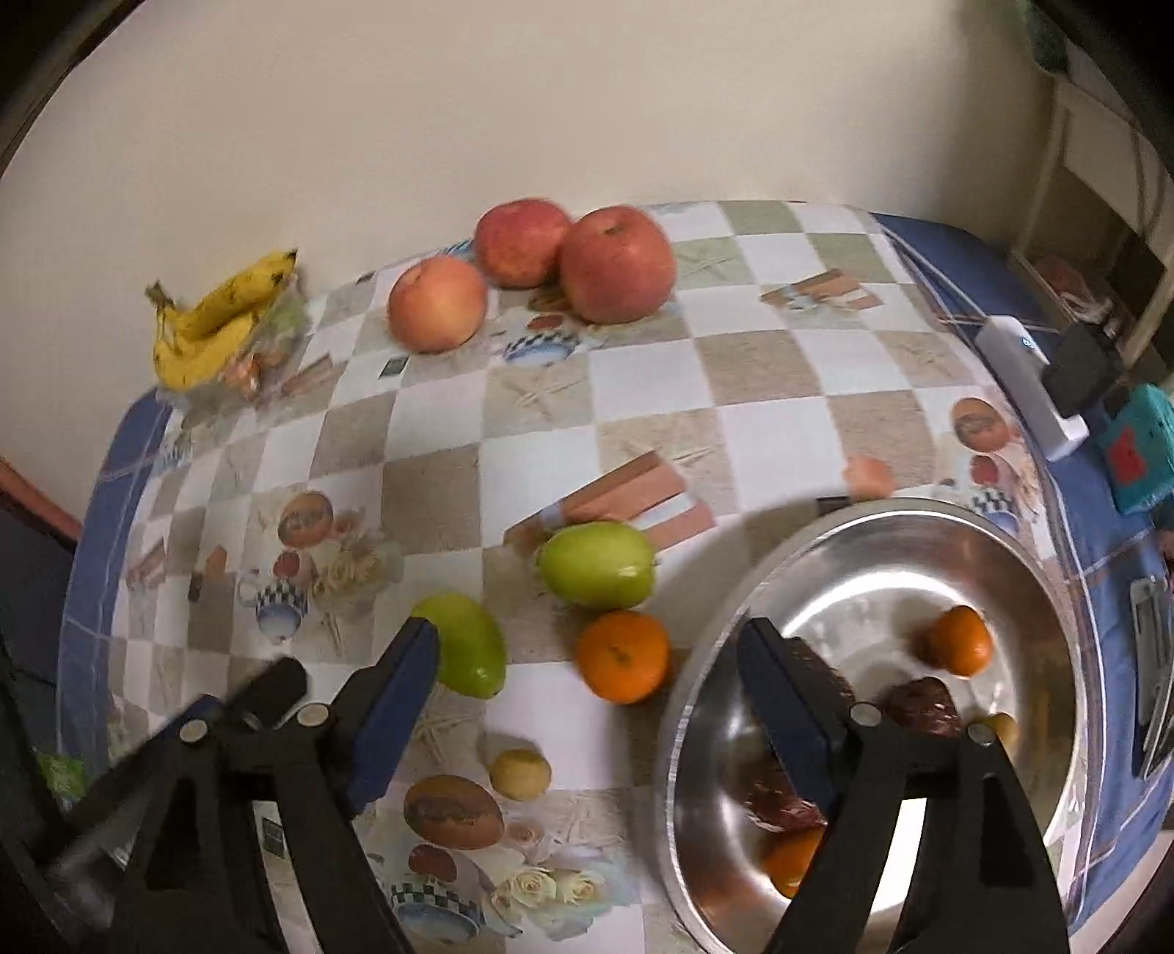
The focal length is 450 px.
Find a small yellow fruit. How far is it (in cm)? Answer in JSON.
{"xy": [519, 773], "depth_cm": 16.6}
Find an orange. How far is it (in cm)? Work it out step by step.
Pixel: (622, 666)
Opposite edges: (586, 685), (664, 626)
Apparent span = sqrt((664 - 586)^2 + (685 - 626)^2) = 98 px
Real span: about 4.0 cm
Depth = focal length * real span / apparent span = 450 * 4.0 / 98 = 18.4 cm
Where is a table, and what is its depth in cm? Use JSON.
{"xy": [529, 441], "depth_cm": 25.3}
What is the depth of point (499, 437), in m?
0.258
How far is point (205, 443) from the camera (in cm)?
33.2
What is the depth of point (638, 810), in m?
0.168
